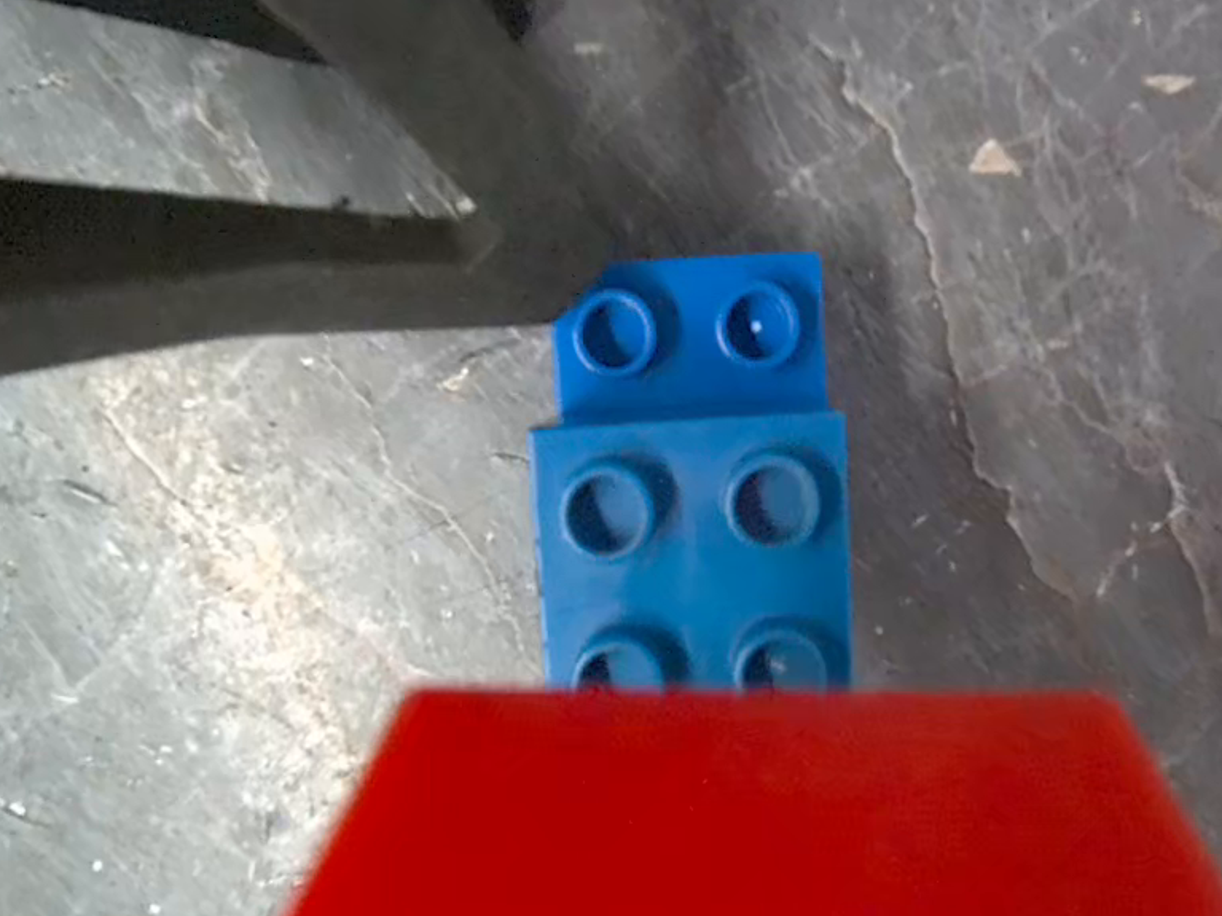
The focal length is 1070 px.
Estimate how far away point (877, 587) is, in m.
0.15
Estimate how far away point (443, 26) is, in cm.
8.4
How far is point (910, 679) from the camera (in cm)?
15.0
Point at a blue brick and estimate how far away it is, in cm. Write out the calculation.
Pixel: (692, 518)
Edges: (540, 557), (848, 547)
Span in the image = sqrt((848 - 540)^2 + (557 - 547)^2) = 308 px
Actual span ≈ 3.2 cm
Depth = focal length * actual span / span in the image = 1070 * 3.2 / 308 = 11.1 cm
